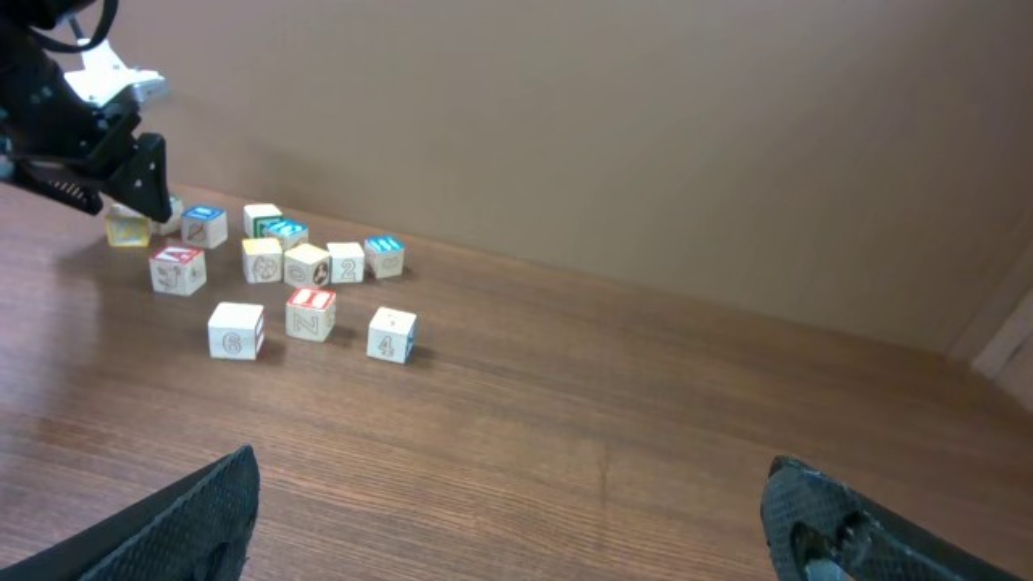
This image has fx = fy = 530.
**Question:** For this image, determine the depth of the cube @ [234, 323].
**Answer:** 36.3 centimeters

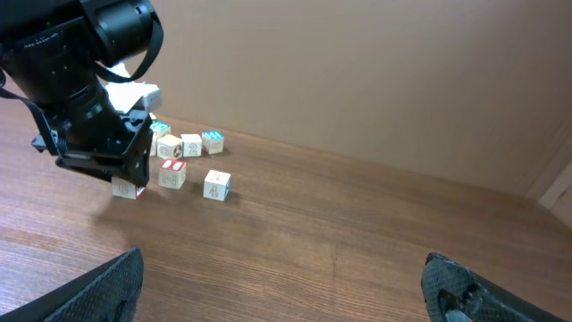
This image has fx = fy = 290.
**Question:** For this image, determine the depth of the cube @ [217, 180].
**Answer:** 39.8 centimeters

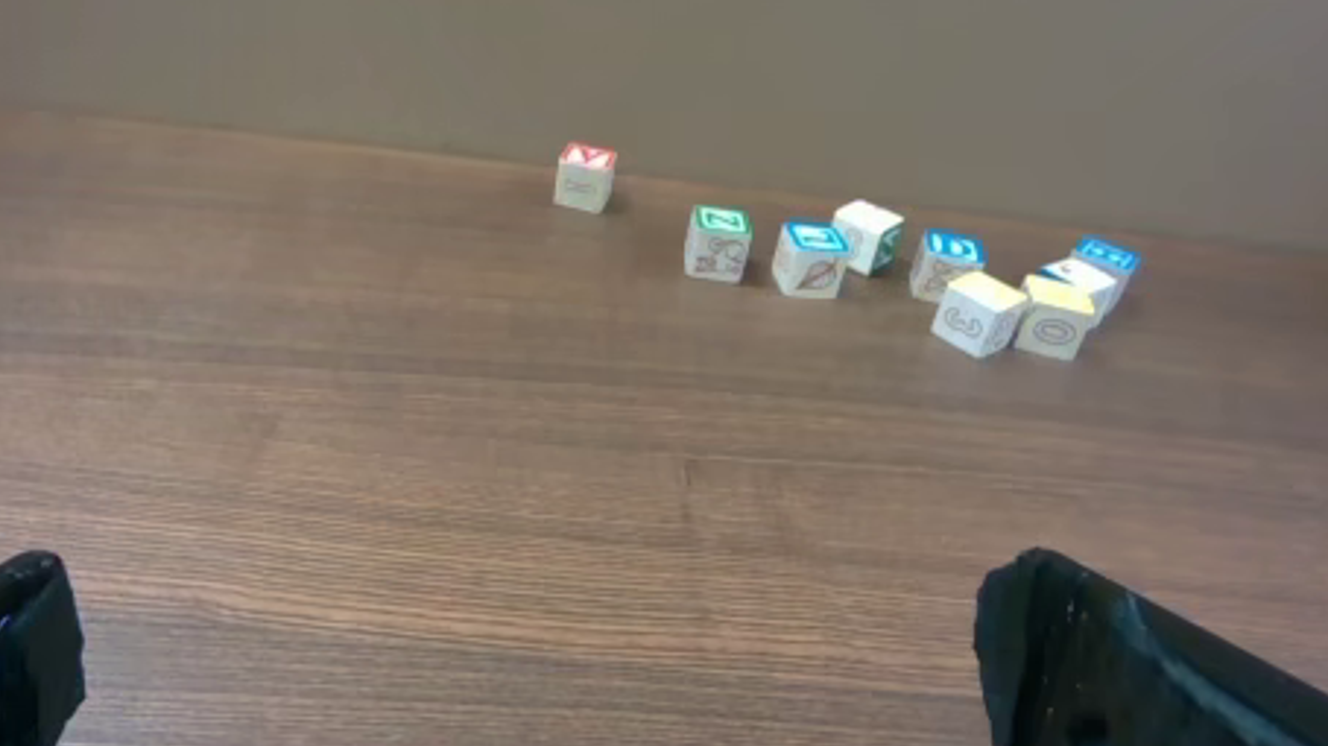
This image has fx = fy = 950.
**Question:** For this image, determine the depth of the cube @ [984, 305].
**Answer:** 47.4 centimeters

